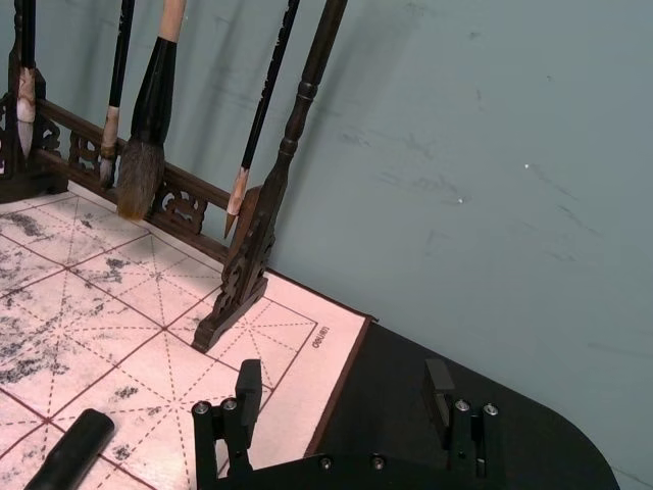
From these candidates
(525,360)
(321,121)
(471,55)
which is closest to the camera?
(471,55)

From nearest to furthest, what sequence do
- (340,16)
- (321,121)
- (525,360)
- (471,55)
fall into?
(340,16) → (471,55) → (321,121) → (525,360)

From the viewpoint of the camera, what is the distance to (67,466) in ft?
0.646

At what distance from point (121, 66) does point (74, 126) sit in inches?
3.14

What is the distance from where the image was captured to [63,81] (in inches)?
17.67

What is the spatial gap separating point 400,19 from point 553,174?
18.7 centimetres

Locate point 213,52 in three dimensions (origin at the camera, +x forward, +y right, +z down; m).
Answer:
(0.391, -0.108, -0.189)

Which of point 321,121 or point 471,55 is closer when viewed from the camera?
point 471,55

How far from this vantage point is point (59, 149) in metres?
0.432

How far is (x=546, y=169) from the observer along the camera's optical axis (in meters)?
0.348

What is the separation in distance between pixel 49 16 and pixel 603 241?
0.599 metres

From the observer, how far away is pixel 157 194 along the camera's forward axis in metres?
0.332

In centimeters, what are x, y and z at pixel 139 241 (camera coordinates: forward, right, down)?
(40.0, -18.5, -0.4)

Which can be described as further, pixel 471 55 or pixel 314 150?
pixel 314 150

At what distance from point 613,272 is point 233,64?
1.332 feet

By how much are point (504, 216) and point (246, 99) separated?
0.273 metres

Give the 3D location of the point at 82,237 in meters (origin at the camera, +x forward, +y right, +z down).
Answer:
(0.373, -0.227, -0.007)

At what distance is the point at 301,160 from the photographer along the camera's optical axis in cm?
40.4

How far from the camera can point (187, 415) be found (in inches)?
10.15

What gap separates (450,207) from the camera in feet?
1.252

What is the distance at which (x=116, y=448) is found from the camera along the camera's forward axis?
227 millimetres

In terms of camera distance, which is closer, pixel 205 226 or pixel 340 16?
pixel 340 16

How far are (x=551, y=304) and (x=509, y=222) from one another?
9.4 cm
